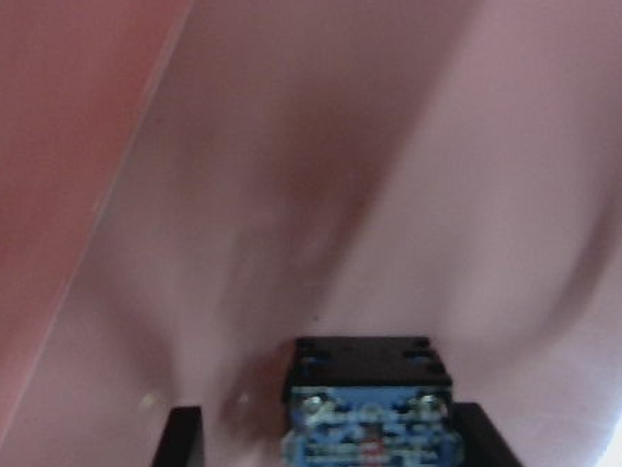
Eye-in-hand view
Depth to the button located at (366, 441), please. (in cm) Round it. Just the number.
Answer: 13
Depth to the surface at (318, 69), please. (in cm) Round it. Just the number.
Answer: 14
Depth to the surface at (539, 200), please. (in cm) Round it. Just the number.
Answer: 15
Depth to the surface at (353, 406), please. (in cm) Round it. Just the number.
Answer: 13
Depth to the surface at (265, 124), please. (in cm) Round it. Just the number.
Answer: 15
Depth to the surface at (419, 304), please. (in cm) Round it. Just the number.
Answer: 16
